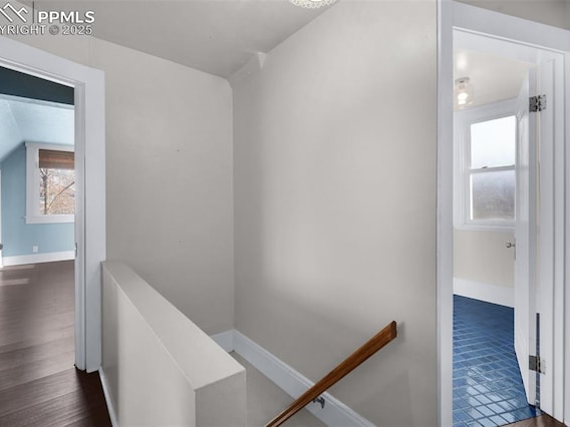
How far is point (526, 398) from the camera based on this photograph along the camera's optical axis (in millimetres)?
2049

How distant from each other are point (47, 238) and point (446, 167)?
7.94 meters

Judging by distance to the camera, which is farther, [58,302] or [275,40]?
[58,302]

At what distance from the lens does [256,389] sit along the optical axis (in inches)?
93.2

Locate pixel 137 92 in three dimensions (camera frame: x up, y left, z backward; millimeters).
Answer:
(957, 1162, -2467)

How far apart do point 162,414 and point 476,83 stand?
155 inches

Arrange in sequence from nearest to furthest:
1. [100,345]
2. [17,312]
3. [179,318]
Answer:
[179,318], [100,345], [17,312]

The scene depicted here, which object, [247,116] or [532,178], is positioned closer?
[532,178]

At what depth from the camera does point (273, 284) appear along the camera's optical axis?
8.20ft

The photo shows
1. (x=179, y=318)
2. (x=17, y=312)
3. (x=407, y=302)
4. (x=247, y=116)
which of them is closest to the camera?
(x=179, y=318)

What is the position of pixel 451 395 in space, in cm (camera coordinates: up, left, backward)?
(-82, -75, -138)

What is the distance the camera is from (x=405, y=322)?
151cm

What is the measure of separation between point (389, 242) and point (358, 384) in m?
0.87

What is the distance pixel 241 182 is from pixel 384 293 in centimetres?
172

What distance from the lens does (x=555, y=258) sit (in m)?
1.79

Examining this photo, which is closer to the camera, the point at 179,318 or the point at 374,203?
the point at 179,318

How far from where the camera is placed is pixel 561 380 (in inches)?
70.1

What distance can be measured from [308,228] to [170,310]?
3.71 feet

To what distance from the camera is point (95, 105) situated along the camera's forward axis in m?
2.23

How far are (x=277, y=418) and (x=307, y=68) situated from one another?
2.21 meters

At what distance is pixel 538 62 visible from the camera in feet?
6.06

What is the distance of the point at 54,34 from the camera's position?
6.70 ft

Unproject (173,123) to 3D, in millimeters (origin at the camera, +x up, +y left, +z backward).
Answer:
(766, 953, -2653)
